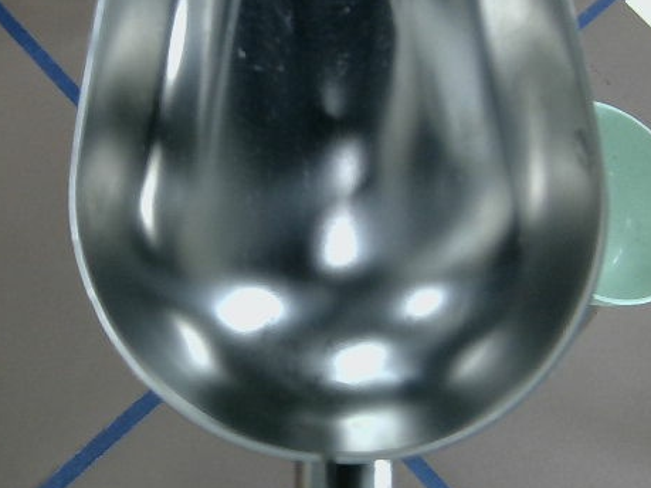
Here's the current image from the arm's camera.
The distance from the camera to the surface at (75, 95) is 39.6 cm.
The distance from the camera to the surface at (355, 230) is 14.6 cm.
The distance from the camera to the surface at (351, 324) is 13.9 cm.
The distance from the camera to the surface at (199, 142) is 14.5 cm.
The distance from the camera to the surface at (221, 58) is 14.5 cm.
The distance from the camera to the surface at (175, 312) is 13.6 cm.
